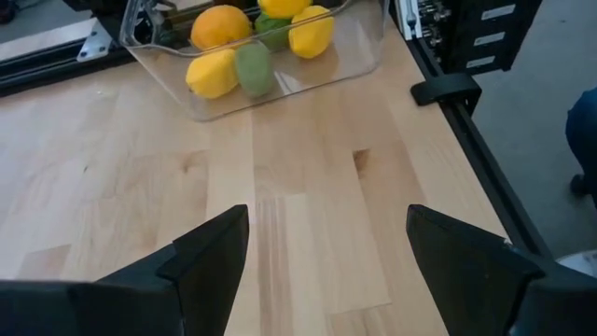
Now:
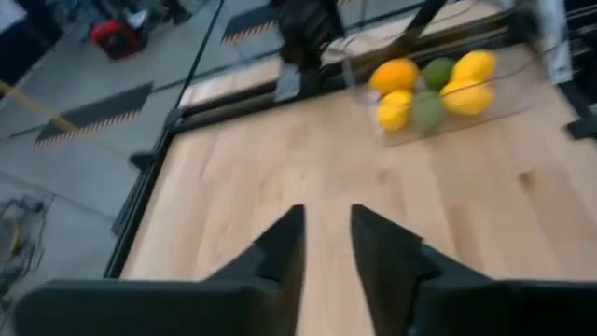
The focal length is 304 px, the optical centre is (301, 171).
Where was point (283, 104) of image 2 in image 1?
[87, 72]
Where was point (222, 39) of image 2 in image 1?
hidden
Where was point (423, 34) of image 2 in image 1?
out of view
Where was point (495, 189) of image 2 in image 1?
[323, 174]
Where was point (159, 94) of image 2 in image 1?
hidden
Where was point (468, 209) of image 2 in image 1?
[286, 204]
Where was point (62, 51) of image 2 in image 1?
out of view
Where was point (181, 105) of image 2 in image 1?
out of view
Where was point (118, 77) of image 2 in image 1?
out of view
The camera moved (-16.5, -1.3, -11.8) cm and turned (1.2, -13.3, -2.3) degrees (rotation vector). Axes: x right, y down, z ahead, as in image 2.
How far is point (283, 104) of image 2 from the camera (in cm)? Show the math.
Same point in image 1: (87, 72)
Lens distortion: small
Without the rotation = (87, 72) rotated by (-1.2, 13.3, 2.3) degrees = (183, 84)
Parallax in x = 183 - 283 = -100 px
Pixels from centre = 183 - 301 = -118 px
Depth = (focal length × move right - pixels from centre × move ahead) / parallax = (304 × (-16.5) - (-118) × (-11.8)) / (-100) = (-5016 - 1392.4) / (-100) = -6408.4 / (-100) = 64.1 cm
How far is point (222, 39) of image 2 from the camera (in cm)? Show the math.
Same point in image 1: hidden, so can't triangulate
Depth by eye ≈ 318.4 cm
